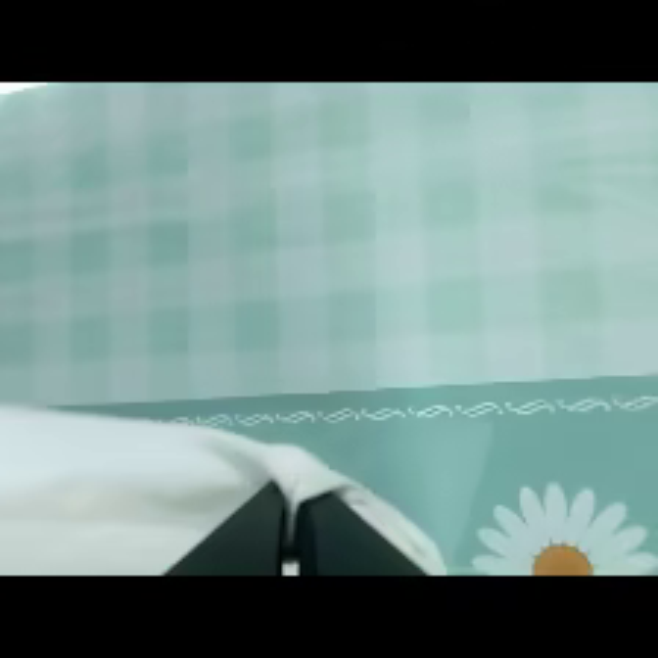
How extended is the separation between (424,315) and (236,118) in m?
0.24

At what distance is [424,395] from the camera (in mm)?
505

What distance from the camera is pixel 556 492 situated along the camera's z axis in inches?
18.42

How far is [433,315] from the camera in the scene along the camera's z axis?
1.674 feet

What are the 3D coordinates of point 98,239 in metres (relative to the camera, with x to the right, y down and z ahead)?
(-0.169, -0.115, 0.610)

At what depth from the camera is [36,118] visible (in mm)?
639

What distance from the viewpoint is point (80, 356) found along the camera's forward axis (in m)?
0.60

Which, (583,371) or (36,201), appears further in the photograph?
(36,201)

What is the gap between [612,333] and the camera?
0.47 metres

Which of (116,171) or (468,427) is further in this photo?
(116,171)

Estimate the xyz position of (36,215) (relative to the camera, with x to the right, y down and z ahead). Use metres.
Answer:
(-0.233, -0.141, 0.632)

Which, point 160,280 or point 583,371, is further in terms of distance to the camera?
point 160,280

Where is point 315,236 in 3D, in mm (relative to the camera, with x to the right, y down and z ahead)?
(25, -106, 547)

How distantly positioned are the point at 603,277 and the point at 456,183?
127 mm

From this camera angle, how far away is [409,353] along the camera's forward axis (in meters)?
0.51

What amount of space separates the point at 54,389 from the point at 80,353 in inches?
1.57

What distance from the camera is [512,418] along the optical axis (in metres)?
0.48

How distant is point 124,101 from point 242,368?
272 mm

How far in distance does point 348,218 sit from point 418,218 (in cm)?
5.6

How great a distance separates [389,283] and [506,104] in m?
0.16

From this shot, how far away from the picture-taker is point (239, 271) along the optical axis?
1.852 ft
